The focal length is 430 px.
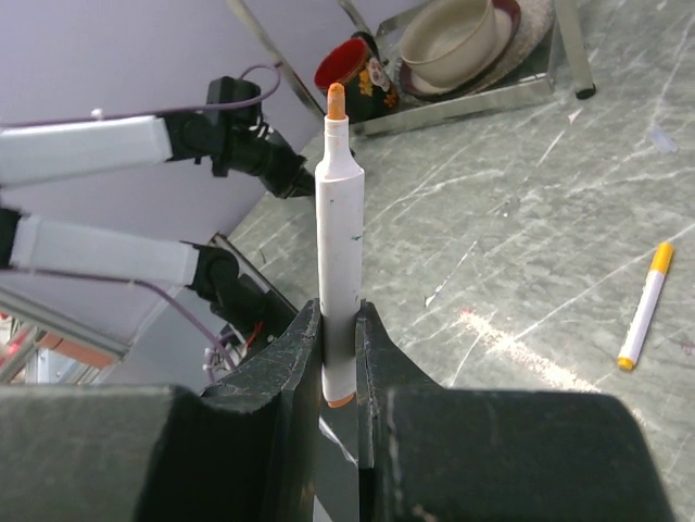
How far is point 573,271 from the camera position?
0.426 metres

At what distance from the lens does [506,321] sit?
0.438 m

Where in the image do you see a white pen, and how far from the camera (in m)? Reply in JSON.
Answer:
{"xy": [342, 239], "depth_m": 0.117}

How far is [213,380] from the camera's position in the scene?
0.637 m

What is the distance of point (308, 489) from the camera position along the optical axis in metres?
0.100

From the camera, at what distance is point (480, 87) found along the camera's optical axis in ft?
1.977

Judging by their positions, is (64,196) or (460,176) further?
(64,196)

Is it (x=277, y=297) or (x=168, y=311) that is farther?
(x=168, y=311)

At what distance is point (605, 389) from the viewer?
355 millimetres

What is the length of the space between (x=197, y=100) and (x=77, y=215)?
294 mm

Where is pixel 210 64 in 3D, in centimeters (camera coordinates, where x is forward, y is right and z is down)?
(77.1, -26.5, -35.3)

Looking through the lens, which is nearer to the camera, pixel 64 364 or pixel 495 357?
pixel 495 357

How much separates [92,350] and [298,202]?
19.15 inches

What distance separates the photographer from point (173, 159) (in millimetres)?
523

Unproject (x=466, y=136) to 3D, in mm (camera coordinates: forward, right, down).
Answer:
(629, 164, -180)

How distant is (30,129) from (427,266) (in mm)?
454

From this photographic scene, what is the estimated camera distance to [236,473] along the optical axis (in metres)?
0.052

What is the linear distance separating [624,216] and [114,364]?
0.899 m
